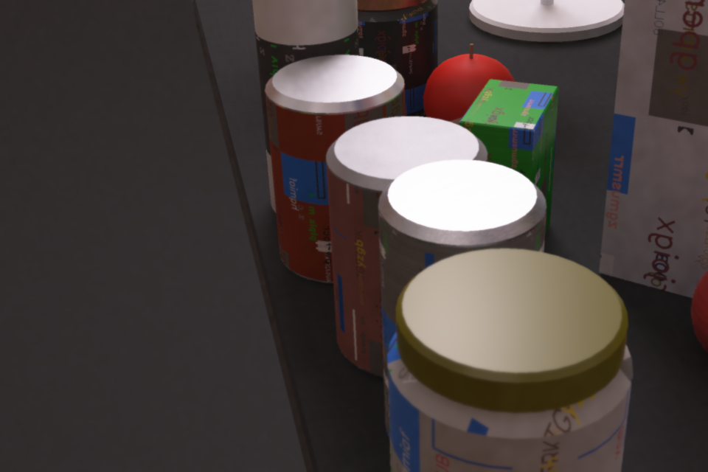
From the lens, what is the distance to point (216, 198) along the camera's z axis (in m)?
2.462

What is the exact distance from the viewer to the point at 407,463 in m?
0.330

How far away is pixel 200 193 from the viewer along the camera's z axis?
8.151 ft

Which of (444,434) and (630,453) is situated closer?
(444,434)

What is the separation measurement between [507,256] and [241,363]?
1.596m

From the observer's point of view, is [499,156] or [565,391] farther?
[499,156]

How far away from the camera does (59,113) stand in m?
2.930

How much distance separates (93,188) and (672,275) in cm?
213.9

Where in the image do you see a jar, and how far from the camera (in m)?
(508,367), 0.296 m

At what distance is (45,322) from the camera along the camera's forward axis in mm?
2045

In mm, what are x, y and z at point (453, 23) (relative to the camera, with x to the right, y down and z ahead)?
(90, -192, 940)

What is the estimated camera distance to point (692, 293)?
551 millimetres

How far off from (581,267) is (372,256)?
14.4 cm

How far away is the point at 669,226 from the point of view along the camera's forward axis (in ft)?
1.772

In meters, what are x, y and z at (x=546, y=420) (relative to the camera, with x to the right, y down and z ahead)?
(0.056, 0.053, 0.301)

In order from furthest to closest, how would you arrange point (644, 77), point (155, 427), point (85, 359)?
point (85, 359)
point (155, 427)
point (644, 77)

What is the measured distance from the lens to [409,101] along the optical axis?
74.1 cm

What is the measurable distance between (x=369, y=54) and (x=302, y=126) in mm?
206
